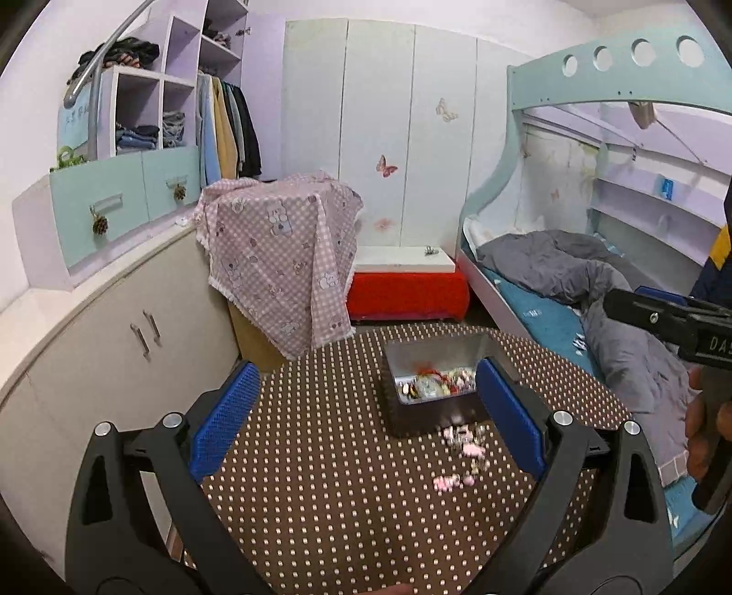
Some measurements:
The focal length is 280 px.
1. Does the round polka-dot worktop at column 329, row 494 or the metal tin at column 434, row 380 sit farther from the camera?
The metal tin.
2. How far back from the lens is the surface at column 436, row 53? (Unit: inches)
48.0 in.
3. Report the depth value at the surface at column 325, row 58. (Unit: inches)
48.2 in.
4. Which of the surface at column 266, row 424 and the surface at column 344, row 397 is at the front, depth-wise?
The surface at column 266, row 424.
